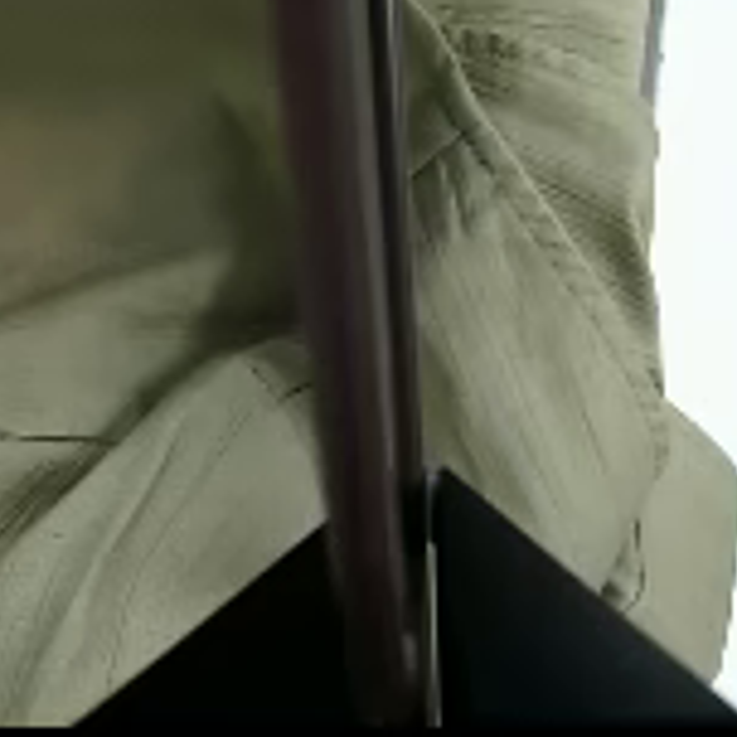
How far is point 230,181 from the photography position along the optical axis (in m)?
0.27

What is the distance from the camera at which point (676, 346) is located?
0.34 m

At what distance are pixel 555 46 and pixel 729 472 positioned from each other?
127mm

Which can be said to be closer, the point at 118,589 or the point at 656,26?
the point at 118,589

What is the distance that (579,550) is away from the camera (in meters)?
0.24

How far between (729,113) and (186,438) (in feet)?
0.67

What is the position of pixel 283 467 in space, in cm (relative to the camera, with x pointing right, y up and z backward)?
(-1.8, -2.1, -24.5)

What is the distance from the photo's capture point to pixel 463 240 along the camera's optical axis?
0.829 feet

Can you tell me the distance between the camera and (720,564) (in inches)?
11.93

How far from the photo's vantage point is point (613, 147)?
29.6cm

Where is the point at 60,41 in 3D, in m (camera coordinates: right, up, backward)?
(-0.069, 0.073, -0.260)

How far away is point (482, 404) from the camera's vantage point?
24.0 centimetres

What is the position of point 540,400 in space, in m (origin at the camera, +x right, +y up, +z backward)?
(0.036, -0.007, -0.244)

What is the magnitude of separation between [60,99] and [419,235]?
8.7 cm

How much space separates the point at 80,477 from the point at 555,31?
0.17m

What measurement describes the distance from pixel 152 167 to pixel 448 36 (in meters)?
0.09

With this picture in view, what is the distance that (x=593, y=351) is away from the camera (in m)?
0.25

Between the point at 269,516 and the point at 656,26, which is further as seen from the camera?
the point at 656,26

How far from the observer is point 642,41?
0.31m
